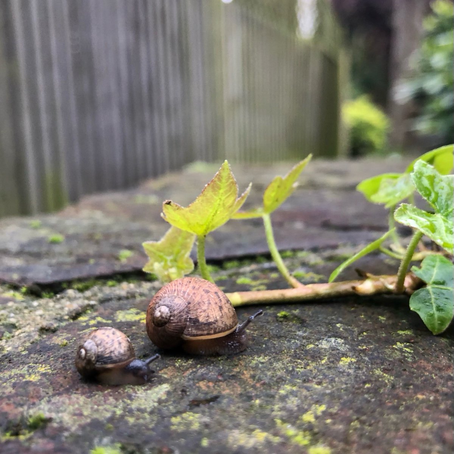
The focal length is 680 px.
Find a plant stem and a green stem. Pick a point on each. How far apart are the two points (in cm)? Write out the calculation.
Plant stem: at (324, 291), depth ~ 18.8 cm
Green stem: at (277, 252), depth ~ 19.3 cm
Difference across the image ~ 1.6 cm
Depth difference = 19.3 - 18.8 = 0.5 cm
Distance = sqrt(difference across the image**2 + depth difference**2) = sqrt(1.6**2 + 0.5**2) = 1.7 cm
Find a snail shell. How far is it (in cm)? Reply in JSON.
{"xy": [195, 318], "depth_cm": 16.3}
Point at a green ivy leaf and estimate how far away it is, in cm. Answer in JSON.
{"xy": [208, 205], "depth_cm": 16.7}
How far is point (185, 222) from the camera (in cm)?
17.0
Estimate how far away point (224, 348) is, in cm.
16.4
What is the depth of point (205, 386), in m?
0.150
